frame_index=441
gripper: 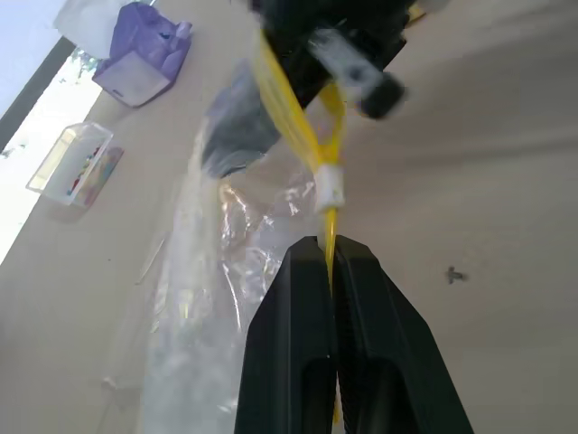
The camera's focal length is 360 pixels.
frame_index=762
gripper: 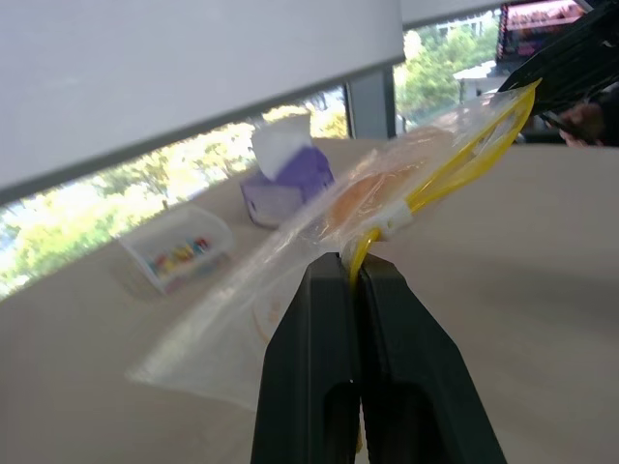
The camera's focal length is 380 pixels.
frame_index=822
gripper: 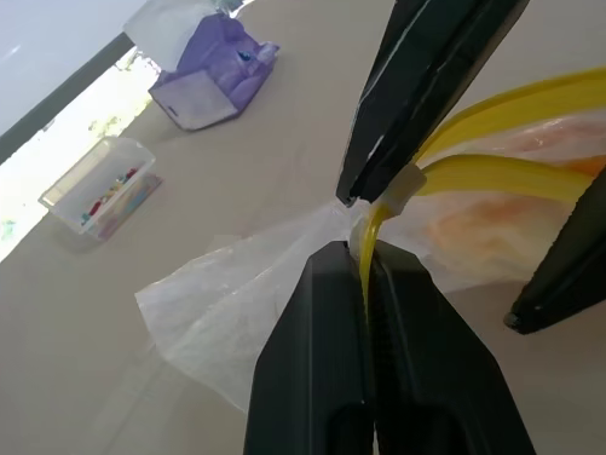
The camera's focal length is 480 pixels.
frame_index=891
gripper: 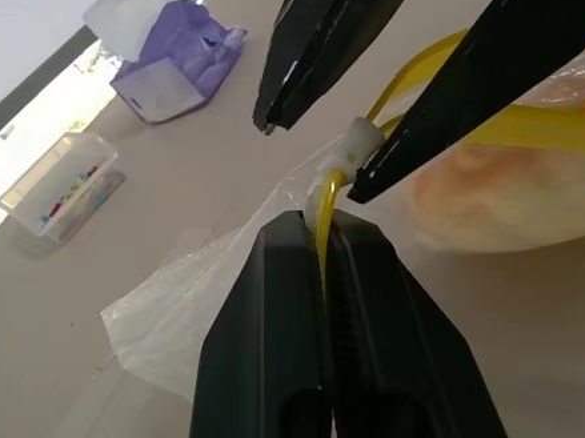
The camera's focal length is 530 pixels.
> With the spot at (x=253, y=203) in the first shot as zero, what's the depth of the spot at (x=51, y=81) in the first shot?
Roughly 0.481 m.
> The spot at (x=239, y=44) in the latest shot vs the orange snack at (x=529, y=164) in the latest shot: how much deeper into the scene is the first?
The spot at (x=239, y=44) in the latest shot sits 0.354 m further back.
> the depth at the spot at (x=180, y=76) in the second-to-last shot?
Maybe 0.451 m.
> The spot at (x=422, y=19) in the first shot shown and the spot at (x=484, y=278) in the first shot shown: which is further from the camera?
The spot at (x=422, y=19) in the first shot shown is more distant.
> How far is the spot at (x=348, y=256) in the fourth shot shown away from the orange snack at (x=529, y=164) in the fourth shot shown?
About 0.096 m, straight-line.
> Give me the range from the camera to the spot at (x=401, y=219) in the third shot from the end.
Roughly 0.090 m.
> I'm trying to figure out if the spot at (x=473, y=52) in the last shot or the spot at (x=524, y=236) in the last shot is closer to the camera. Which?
The nearer one is the spot at (x=473, y=52) in the last shot.
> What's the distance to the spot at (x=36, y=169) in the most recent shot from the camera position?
0.488 m or so.
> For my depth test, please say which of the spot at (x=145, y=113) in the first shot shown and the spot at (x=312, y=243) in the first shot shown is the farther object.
The spot at (x=145, y=113) in the first shot shown is farther.
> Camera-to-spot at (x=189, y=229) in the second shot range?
Depth: 0.459 m.
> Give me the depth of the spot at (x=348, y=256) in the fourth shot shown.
Maybe 0.076 m.
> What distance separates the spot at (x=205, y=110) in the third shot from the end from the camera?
It's about 0.799 m away.
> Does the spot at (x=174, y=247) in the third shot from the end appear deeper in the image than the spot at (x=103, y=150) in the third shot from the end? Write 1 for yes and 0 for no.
0
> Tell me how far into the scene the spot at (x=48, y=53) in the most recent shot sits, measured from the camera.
0.761 m, roughly.
